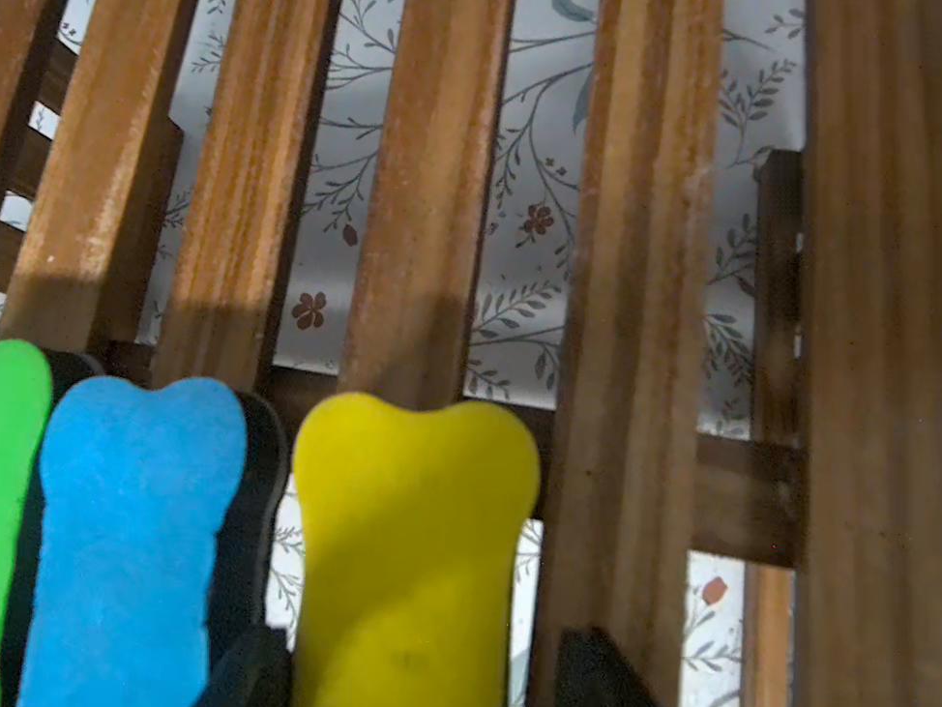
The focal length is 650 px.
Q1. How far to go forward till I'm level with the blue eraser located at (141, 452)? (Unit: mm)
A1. 25 mm

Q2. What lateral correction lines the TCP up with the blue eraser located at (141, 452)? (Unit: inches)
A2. Left 2.0 in

